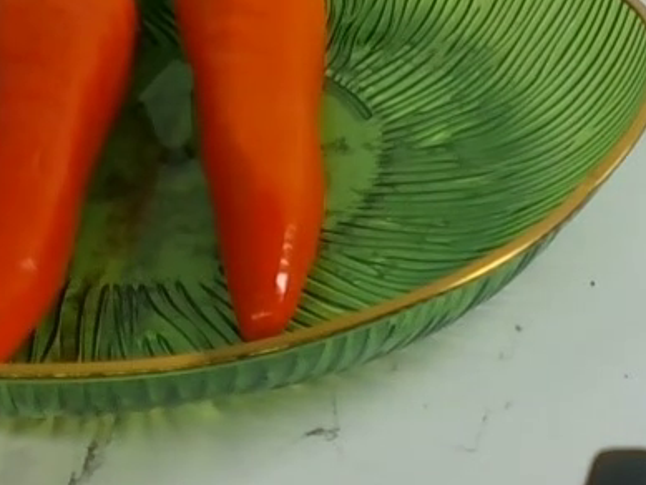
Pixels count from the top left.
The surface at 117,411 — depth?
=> The surface at 117,411 sits 31.0 centimetres from the camera.
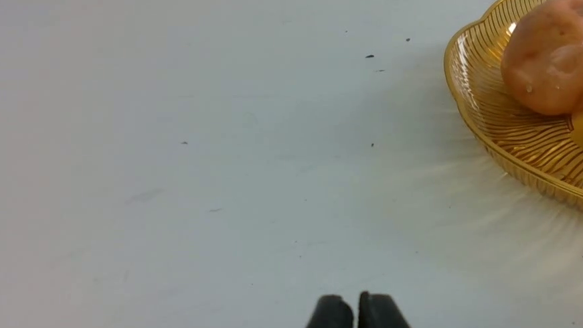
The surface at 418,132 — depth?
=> The surface at 418,132 sits 35.0 centimetres from the camera.
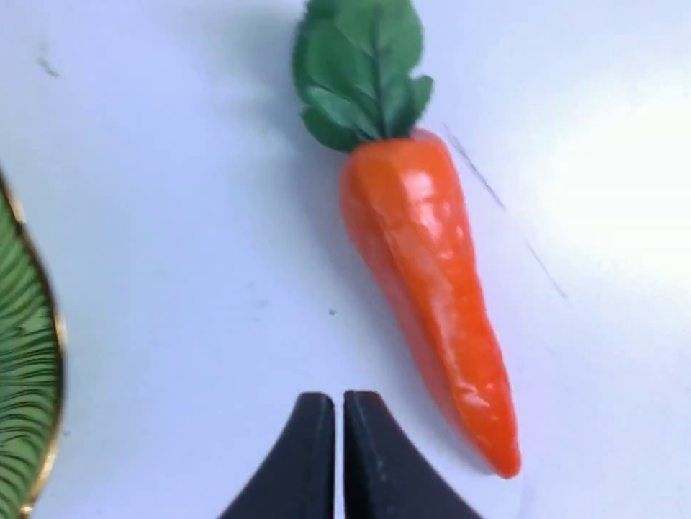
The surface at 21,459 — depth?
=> The surface at 21,459 sits 22.5 centimetres from the camera.
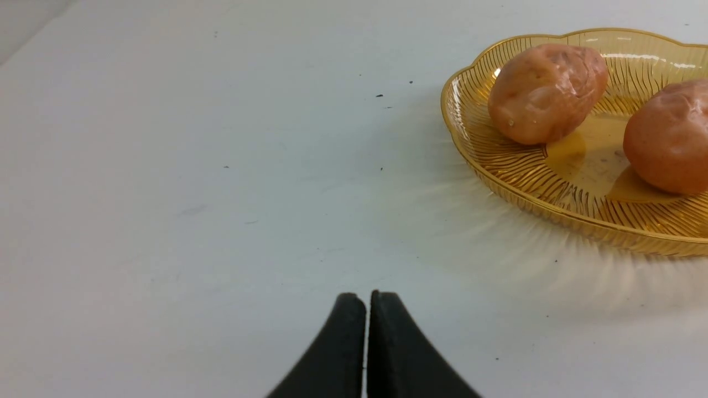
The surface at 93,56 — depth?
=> The surface at 93,56 sits 47.3 centimetres from the camera.
